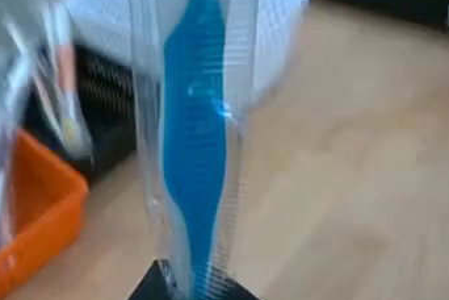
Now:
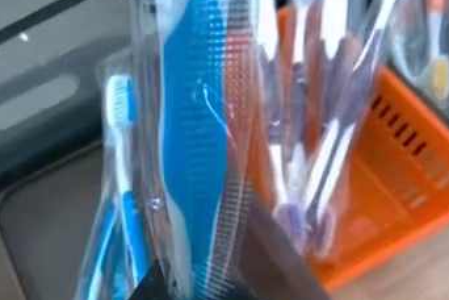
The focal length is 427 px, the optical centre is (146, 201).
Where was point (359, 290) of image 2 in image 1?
[46, 289]
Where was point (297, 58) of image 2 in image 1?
out of view
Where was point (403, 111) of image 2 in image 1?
[38, 153]
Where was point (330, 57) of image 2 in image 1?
out of view
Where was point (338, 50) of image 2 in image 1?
out of view
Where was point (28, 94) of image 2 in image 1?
out of view
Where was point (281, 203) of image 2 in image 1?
out of view
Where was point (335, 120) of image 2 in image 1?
out of view
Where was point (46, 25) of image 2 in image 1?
out of view
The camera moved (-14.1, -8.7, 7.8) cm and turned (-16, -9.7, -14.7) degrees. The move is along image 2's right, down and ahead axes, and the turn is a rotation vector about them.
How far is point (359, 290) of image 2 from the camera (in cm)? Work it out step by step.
In image 1: (46, 289)
Lens distortion: small
Corrected for the turn = (46, 289) rotated by (16, 9.7, 14.7) degrees = (117, 151)
Disparity in x = 117 − 359 = -242 px
Pixels from centre = 117 − 146 = -29 px
Depth = (focal length × move right − pixels from centre × move ahead) / disparity = (427 × (-14.1) − (-29) × 7.8) / (-242) = (-6020.7 − (-226.2)) / (-242) = -5794.5 / (-242) = 23.9 cm
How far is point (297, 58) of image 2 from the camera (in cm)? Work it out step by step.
In image 1: out of view, so can't triangulate
Estimated depth ≈ 24.4 cm
